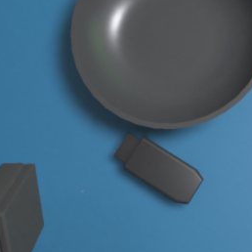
please estimate depth for the plug seen at [159, 168]
Answer in a sentence.
Answer:
The distance from the camera to the plug seen at [159, 168] is 27.8 cm.
Determine the distance from the bowl seen at [172, 30] to the plug seen at [159, 168]. Answer in a sentence.
Answer:
The segment joining the bowl seen at [172, 30] and the plug seen at [159, 168] has a length of 8.1 cm.
How much distance separates the camera from the point at [221, 199]? Answer in a sentence.
Answer:
From where the picture was taken, the point at [221, 199] is about 27.8 cm away.
